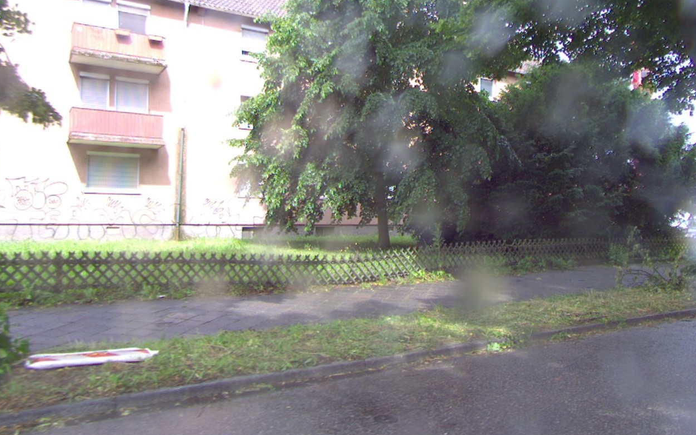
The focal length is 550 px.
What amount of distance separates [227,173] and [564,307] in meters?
14.3

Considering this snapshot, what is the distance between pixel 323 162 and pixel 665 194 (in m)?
11.3

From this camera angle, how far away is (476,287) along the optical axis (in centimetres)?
990

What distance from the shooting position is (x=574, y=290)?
32.2 ft

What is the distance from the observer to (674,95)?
48.7 ft

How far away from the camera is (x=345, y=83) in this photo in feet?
44.1

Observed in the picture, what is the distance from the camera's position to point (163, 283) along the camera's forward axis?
8824 mm

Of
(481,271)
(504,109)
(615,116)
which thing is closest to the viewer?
(481,271)

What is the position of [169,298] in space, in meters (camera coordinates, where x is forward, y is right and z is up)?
(8.50, -2.79, -1.20)

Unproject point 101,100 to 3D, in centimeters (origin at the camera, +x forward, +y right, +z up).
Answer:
(1999, -912, 414)

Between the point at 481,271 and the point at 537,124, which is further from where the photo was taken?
the point at 537,124

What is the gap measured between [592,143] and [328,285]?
11657 mm

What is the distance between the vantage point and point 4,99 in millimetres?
5256

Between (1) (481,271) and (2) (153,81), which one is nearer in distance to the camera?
(1) (481,271)

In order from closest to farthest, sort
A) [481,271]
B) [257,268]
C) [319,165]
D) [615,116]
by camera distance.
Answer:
[257,268] < [481,271] < [319,165] < [615,116]

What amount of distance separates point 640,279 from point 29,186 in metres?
18.6

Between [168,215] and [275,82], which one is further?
[168,215]

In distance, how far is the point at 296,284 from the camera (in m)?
9.91

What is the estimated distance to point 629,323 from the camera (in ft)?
25.5

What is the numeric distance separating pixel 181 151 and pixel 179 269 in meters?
13.4

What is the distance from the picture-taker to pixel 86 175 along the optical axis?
65.0 feet

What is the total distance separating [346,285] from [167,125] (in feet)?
45.6

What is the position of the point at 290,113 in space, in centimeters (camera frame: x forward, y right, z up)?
(1644, -175, 301)
